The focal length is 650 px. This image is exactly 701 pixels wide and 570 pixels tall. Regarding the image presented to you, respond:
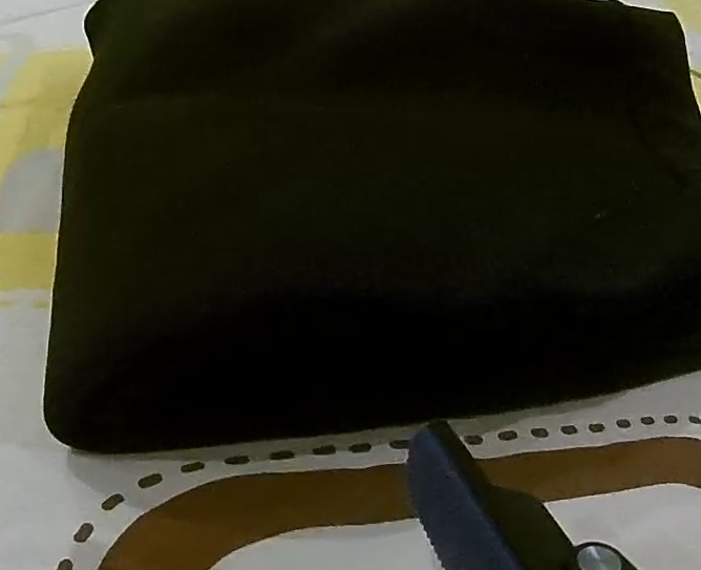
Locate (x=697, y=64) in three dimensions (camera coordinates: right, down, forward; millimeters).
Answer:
(364, -208, 555)

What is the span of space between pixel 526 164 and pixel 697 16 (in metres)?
0.729

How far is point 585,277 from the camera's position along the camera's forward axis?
187 mm

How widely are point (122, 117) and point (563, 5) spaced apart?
0.204 metres

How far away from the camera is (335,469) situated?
0.179 meters

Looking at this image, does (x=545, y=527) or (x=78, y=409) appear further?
(x=78, y=409)

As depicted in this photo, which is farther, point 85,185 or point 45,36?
point 45,36

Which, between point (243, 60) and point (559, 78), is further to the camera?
point (559, 78)

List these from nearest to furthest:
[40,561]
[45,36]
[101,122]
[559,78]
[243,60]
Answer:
[40,561] → [101,122] → [243,60] → [559,78] → [45,36]

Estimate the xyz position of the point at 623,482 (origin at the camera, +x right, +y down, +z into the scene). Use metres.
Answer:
(0.095, 0.065, 0.197)

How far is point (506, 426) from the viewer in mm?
204

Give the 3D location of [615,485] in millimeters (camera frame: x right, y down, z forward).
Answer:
(92, 65, 195)

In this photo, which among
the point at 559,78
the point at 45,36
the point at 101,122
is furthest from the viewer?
the point at 45,36

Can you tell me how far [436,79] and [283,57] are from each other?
6.1 centimetres

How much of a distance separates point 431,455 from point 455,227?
3.61 inches

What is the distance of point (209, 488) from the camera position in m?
0.166

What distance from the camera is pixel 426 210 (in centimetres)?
18.9

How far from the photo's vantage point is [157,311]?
6.00 inches

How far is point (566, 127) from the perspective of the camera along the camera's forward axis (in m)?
0.248

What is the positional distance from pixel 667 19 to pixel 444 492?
291 millimetres

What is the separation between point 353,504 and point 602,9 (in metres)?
0.247

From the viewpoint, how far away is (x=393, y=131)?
0.217 m

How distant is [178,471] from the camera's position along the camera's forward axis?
0.168 m
